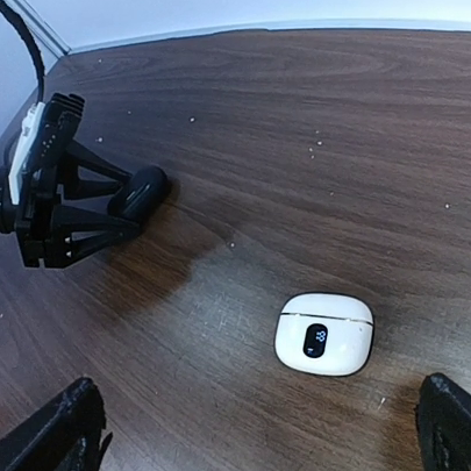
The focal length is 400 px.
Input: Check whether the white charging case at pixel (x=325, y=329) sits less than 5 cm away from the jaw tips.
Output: No
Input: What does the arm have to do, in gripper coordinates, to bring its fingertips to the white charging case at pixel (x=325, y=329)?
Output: Right: 3.5 cm, down: 5.8 cm, forward: 9.0 cm
